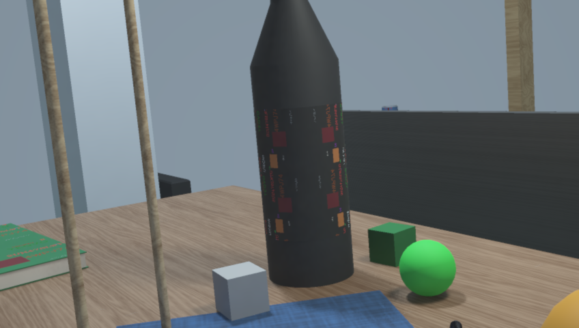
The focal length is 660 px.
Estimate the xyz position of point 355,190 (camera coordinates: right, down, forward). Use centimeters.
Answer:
(11.8, 4.7, 117.0)

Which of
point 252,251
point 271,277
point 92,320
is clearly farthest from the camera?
point 252,251

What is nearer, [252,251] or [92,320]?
[92,320]

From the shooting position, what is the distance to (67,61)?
4.735 feet

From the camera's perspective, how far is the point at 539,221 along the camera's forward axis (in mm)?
850

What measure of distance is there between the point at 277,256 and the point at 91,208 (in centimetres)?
103.4

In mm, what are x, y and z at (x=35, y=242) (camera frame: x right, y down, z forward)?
(-280, 86, 724)

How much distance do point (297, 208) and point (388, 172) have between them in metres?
0.57

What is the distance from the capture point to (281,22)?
1.745 feet

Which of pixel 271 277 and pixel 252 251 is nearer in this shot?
pixel 271 277

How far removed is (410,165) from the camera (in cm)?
104.1

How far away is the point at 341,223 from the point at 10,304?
0.971ft

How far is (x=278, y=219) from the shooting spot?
0.55 metres

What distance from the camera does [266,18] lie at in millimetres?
546

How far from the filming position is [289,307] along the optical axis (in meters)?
0.50

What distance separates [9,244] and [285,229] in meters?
0.36

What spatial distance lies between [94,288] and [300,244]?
19.9 cm

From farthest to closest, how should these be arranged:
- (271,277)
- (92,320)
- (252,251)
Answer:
(252,251) > (271,277) > (92,320)

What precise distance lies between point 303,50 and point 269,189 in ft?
0.39

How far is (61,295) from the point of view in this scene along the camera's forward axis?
0.58 metres

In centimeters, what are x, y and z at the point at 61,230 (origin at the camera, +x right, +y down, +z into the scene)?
(-29.7, 8.6, 85.2)

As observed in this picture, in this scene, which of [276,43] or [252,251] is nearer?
[276,43]

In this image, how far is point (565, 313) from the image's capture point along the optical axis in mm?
289
